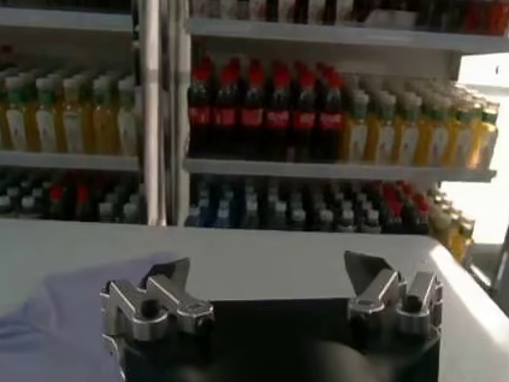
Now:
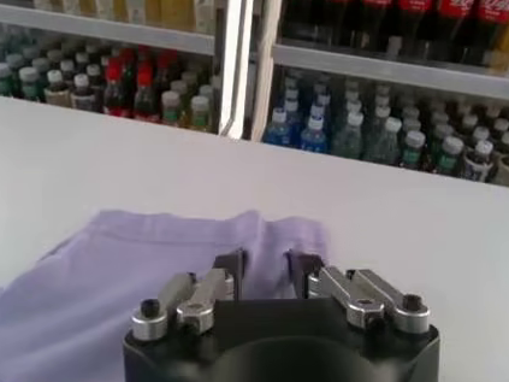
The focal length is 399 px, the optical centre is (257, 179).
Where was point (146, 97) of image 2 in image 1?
[85, 209]
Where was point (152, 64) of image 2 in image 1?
[87, 183]
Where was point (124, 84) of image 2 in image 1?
[65, 201]
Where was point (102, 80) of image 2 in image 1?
[46, 200]
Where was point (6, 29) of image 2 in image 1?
out of view
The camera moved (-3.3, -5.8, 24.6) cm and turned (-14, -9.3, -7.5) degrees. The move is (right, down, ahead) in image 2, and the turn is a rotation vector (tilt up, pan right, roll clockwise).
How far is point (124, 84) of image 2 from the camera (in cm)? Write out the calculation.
Match in image 1: (65, 201)
Lens distortion: small
Corrected for the turn = (65, 201) rotated by (14, 9.3, 7.5) degrees = (141, 84)
Shift in x = 141 - 124 = 17 px
Pixels from centre = 141 - 257 = -116 px
Depth = (focal length × move right - pixels from centre × move ahead) / shift = (399 × (-3.3) - (-116) × 24.6) / 17 = (-1316.7 - (-2853.6)) / 17 = 1536.9 / 17 = 90.4 cm
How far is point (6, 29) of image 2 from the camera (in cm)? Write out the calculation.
Match in image 1: out of view, so can't triangulate
Depth by eye ≈ 96.4 cm
